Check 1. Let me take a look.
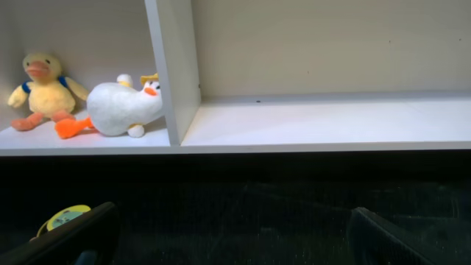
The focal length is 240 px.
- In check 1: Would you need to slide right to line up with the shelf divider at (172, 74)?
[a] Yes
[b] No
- b
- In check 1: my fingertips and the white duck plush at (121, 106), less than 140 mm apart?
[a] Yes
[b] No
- b
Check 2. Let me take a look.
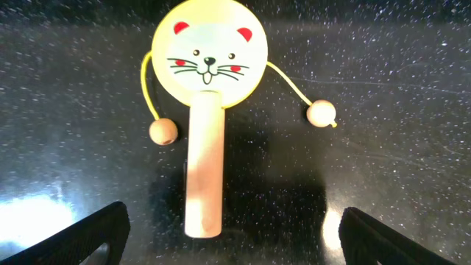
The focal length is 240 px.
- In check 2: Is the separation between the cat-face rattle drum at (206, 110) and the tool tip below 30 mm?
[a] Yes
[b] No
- b
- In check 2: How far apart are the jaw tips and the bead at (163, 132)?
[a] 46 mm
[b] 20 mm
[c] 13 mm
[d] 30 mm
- a
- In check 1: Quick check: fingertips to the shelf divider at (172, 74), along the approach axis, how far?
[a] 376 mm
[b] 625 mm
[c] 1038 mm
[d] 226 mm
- d
